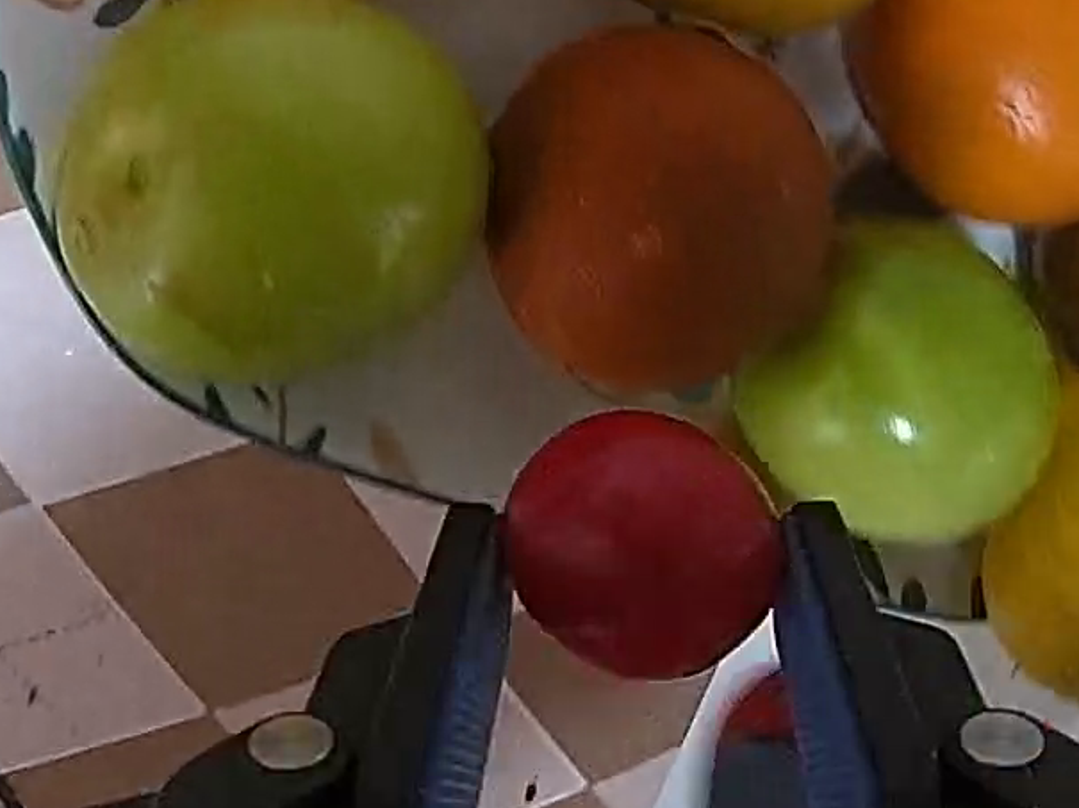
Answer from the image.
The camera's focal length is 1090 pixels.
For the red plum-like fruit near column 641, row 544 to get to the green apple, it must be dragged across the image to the right.
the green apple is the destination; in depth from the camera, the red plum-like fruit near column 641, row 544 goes farther
